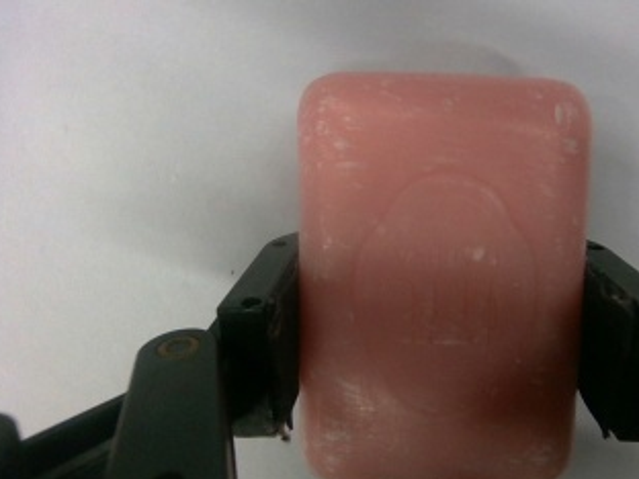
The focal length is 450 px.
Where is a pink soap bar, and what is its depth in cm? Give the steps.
Pixel: (443, 277)
Opposite edges: (302, 280), (582, 280)
Size in pixels = 582 − 302 = 280 px
Physical size ≈ 4.4 cm
Depth = focal length × physical size / size in pixels = 450 × 4.4 / 280 = 7.1 cm
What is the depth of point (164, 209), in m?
0.105
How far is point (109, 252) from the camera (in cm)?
10.6
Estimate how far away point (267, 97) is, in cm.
10.2
